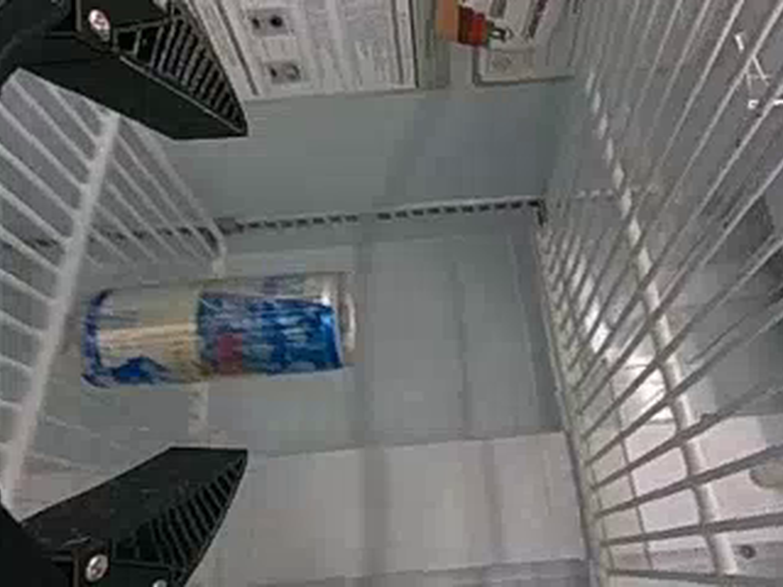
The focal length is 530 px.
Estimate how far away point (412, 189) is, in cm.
43.0
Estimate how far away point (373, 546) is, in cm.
35.4
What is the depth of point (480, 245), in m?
0.479
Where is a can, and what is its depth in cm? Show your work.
Location: (187, 333)
Edge pixels: (213, 283), (221, 375)
Size in pixels = sqrt((221 - 213)**2 + (375 - 283)**2) = 92 px
True size ~ 4.6 cm
Depth = focal length * true size / size in pixels = 530 * 4.6 / 92 = 26.5 cm
